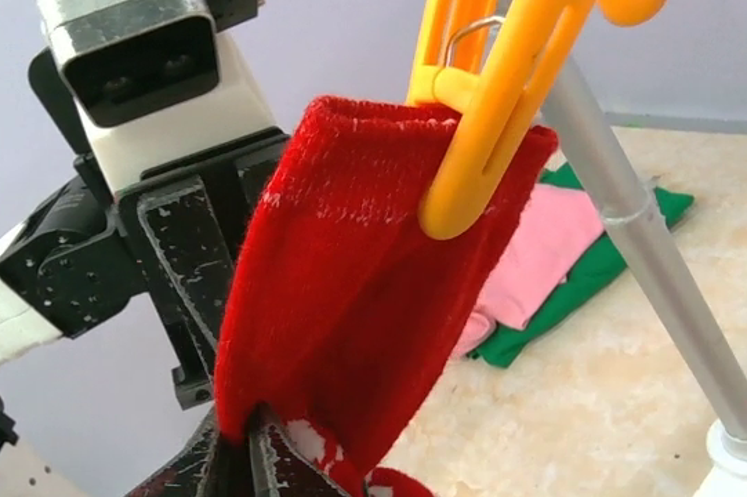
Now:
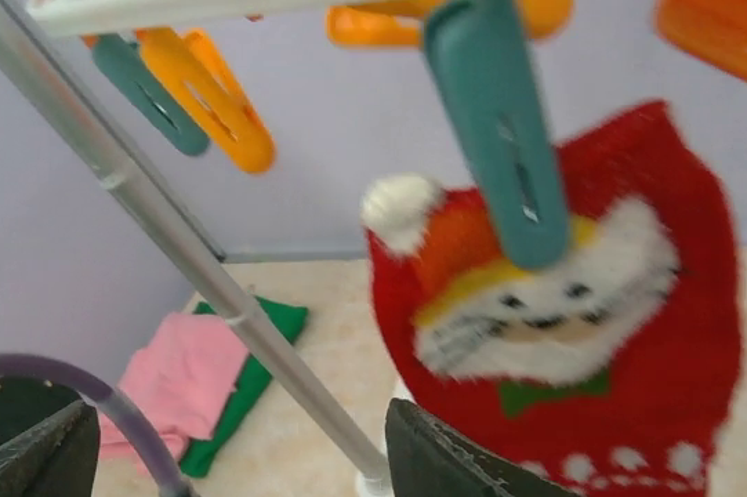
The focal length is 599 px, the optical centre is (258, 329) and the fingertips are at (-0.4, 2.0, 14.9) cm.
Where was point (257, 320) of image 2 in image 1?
[649, 220]
